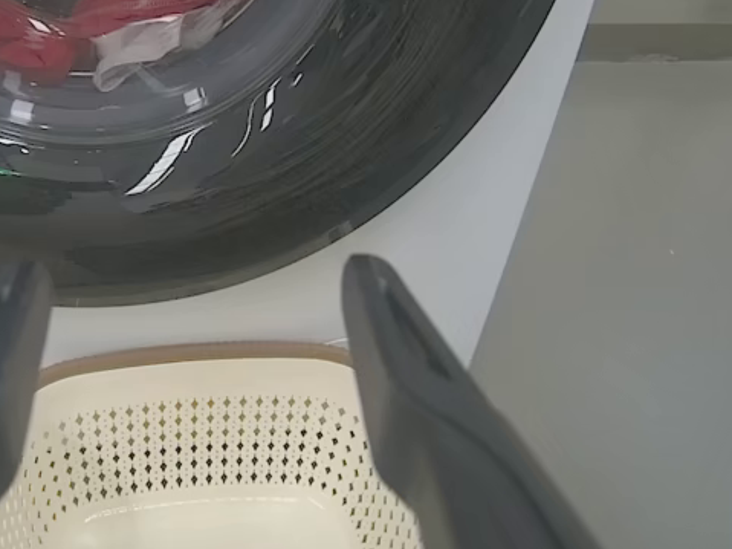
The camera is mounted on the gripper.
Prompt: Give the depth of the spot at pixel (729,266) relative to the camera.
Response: 1045 mm

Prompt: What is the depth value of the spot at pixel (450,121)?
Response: 439 mm

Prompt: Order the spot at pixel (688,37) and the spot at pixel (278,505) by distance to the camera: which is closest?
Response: the spot at pixel (278,505)

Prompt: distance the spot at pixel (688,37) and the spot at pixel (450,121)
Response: 1257 mm

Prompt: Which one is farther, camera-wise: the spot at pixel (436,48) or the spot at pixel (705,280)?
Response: the spot at pixel (705,280)

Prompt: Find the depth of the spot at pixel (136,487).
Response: 603 mm

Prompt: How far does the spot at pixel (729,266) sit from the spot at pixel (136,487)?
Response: 794 mm

